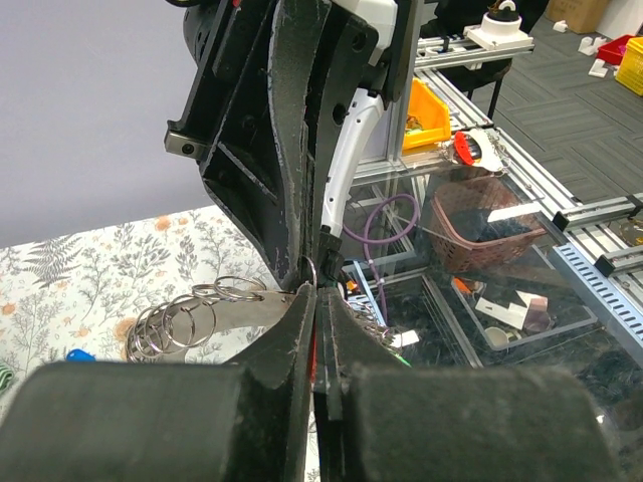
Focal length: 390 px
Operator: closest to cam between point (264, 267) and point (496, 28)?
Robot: point (264, 267)
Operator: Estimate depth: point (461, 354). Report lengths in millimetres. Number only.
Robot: 547
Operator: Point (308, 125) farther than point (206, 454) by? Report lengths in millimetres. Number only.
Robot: 141
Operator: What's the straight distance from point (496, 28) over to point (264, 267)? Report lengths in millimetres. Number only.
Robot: 1086
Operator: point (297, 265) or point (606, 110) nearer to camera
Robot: point (297, 265)
